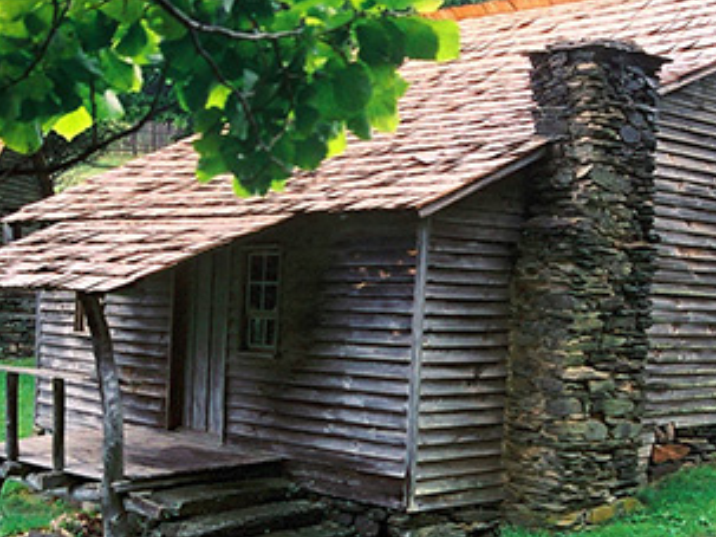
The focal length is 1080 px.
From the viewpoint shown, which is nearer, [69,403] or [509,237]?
[509,237]

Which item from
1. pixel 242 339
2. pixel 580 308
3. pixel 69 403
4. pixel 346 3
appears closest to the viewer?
pixel 346 3

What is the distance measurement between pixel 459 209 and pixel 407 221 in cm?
53

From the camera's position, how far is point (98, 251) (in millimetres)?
11192

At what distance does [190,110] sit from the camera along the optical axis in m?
2.80

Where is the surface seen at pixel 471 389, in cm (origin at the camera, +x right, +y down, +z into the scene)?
(114, 120, 1078)

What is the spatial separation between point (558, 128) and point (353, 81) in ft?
27.8

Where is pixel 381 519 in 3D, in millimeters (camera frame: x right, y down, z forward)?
(235, 2463, 10651)

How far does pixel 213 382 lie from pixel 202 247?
3119 mm

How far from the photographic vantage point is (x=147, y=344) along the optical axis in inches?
541

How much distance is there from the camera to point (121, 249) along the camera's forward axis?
11.0m

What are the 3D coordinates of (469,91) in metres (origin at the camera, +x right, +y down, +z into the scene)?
(1.36, -2.17, 13.14)

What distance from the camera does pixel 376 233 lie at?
10909 millimetres

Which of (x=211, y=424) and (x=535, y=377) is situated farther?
(x=211, y=424)

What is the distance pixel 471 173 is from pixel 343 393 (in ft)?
8.86

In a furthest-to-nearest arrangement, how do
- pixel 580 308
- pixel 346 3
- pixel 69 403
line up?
pixel 69 403
pixel 580 308
pixel 346 3

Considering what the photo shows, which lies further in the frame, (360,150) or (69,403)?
(69,403)

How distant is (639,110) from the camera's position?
11.0 metres

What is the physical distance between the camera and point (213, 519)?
1045cm

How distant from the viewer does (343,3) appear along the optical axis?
8.52 ft

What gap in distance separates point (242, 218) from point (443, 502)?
350 cm

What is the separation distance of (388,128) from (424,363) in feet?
25.3

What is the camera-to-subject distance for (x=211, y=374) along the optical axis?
42.3 ft
